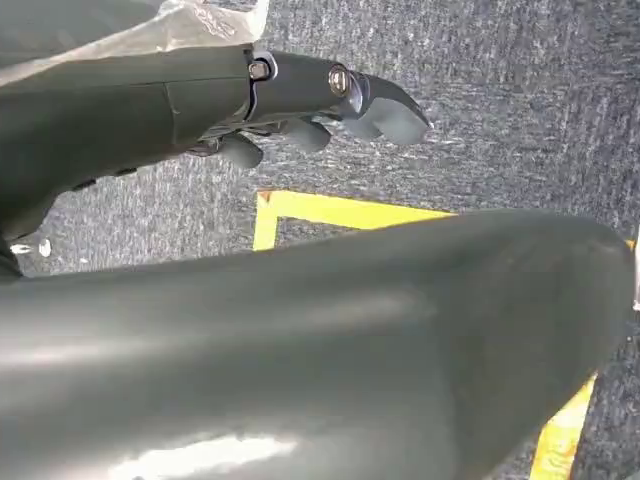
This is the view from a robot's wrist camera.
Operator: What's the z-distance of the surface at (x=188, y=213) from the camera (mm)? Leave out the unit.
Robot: 794
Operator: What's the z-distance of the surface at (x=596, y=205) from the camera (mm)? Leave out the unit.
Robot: 499
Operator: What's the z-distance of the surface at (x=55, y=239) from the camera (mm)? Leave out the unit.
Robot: 995
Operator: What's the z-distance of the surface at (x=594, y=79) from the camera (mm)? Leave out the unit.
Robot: 489
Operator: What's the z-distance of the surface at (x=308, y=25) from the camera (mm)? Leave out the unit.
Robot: 637
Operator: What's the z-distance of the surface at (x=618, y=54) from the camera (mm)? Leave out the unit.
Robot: 477
